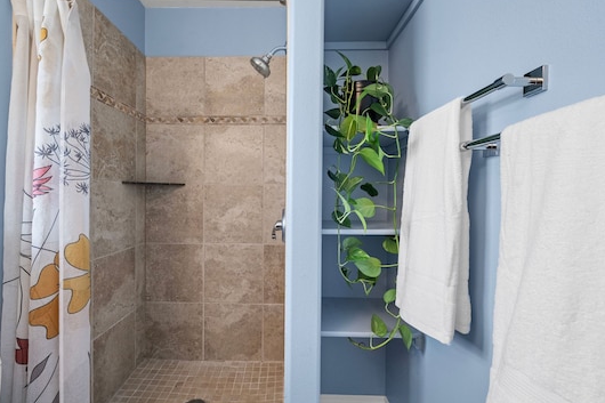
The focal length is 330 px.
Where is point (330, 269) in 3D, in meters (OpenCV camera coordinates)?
(0.13, 0.34, 1.65)

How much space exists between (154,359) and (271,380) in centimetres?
79

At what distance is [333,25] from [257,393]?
1.92m

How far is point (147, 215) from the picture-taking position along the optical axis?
6.76 ft

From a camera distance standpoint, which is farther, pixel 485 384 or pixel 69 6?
pixel 69 6

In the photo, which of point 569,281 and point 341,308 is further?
point 341,308

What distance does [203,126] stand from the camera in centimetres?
206

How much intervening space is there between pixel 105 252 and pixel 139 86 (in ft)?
3.42

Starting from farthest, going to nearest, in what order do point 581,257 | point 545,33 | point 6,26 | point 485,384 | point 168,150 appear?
point 168,150 > point 6,26 > point 485,384 > point 545,33 > point 581,257

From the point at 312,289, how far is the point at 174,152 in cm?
147

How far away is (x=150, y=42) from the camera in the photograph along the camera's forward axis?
2.04m

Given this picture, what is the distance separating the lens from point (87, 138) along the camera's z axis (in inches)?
47.5

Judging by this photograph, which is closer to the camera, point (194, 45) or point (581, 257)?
point (581, 257)

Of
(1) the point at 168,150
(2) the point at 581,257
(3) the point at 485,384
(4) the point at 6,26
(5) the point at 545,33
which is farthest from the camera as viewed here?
(1) the point at 168,150

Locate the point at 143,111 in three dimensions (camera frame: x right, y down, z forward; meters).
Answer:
(-1.02, -0.57, 2.01)

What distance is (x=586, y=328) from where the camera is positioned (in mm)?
457

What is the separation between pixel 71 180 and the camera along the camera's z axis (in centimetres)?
113

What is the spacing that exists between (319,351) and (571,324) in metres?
0.72

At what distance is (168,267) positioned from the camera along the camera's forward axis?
2072 mm

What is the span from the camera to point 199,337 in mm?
2079

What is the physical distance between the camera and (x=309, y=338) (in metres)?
1.04

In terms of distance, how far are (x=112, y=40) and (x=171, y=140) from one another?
629 millimetres

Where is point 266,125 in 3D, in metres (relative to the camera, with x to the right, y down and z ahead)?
(-0.24, -0.49, 2.08)
